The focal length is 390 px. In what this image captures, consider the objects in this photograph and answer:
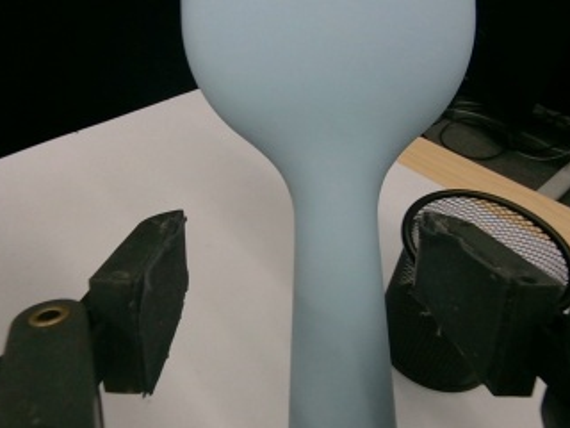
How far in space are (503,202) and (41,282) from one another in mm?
333

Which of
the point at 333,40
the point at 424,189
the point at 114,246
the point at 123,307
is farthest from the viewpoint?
the point at 424,189

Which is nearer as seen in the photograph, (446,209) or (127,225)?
(446,209)

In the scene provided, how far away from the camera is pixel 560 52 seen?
1.278 metres

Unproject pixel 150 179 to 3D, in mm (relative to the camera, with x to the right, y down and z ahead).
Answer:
(-138, -36, 393)

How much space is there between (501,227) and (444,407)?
0.117m

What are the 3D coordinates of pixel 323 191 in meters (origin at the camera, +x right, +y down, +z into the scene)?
(0.009, -0.006, 0.097)

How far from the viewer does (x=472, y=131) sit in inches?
66.72

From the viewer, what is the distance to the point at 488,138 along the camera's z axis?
1.653m

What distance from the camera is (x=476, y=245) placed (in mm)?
81

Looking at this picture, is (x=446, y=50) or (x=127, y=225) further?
(x=127, y=225)

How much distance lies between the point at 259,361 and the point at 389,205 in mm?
199

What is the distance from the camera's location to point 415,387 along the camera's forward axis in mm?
253

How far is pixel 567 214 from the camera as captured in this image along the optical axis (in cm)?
41.2

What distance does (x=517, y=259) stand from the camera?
7.6 cm

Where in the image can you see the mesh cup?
(504, 225)

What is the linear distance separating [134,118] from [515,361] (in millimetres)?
487

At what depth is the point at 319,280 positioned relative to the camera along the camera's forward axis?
93 millimetres
